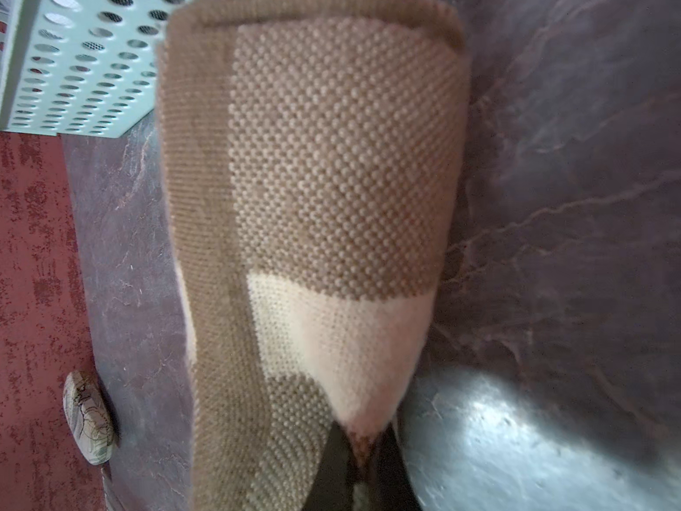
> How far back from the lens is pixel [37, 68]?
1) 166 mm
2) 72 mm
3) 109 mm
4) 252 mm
1
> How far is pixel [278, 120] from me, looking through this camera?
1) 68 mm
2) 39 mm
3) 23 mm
1
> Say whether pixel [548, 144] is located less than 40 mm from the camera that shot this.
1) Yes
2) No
2
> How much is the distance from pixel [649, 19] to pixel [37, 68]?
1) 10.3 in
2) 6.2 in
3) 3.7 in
1
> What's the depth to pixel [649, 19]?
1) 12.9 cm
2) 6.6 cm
2
